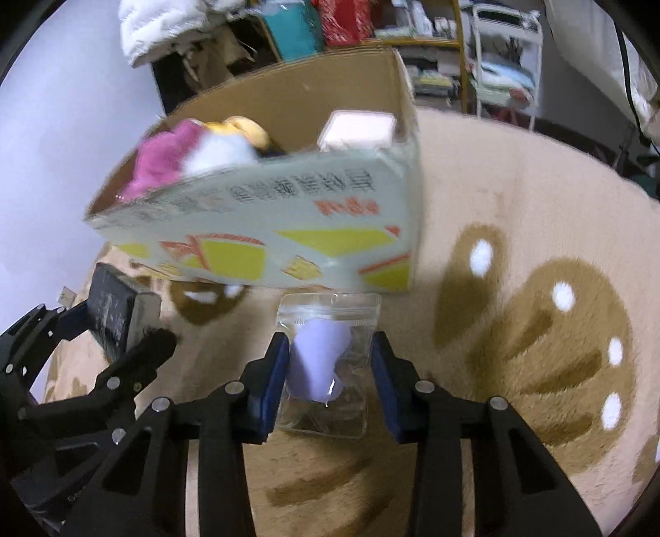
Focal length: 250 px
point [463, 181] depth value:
19.1 centimeters.
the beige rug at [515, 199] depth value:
16.7 centimeters.
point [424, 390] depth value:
7.4 centimeters.
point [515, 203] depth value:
16.5 centimeters.
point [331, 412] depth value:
13.7 centimeters.
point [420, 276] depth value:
16.2 centimeters.
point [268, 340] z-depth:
16.8 centimeters.
